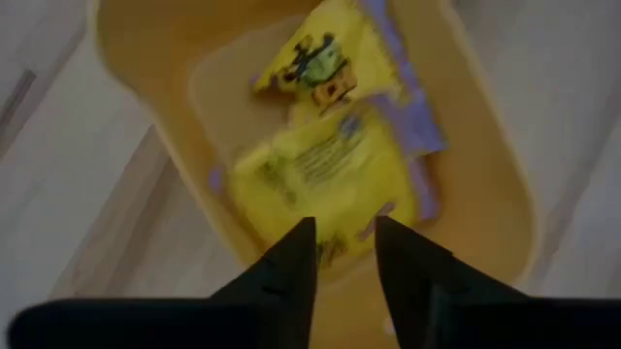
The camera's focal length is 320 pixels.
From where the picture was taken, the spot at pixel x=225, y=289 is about 62 mm away.
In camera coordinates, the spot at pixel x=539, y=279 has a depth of 185 mm.
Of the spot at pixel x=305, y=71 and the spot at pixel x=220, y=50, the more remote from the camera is the spot at pixel x=220, y=50.
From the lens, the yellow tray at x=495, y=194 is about 120 mm away.
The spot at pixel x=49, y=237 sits 133 mm from the camera.
